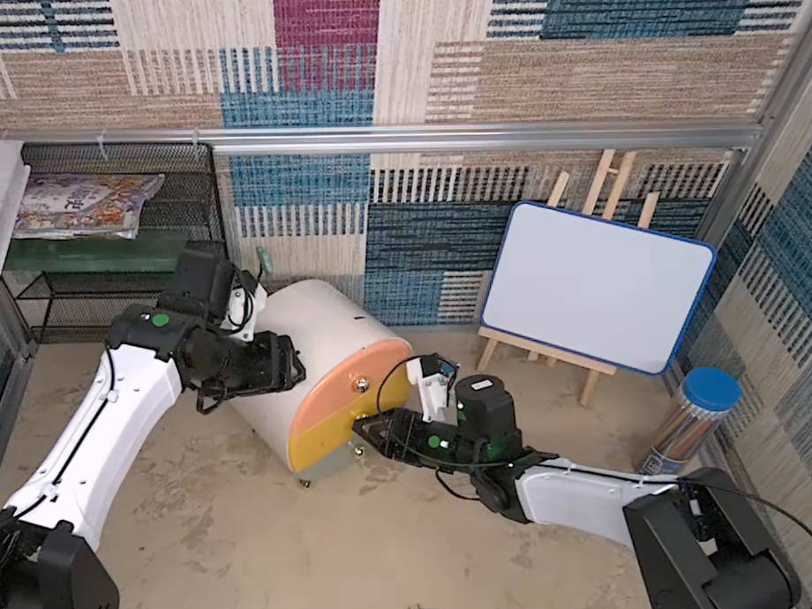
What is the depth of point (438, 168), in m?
1.030
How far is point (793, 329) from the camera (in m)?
0.938
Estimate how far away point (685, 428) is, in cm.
92.3
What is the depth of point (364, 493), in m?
1.025
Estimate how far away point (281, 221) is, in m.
1.101
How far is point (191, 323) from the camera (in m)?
0.607
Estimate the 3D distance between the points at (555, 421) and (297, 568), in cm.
50.0
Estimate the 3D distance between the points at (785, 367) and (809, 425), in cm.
9.3
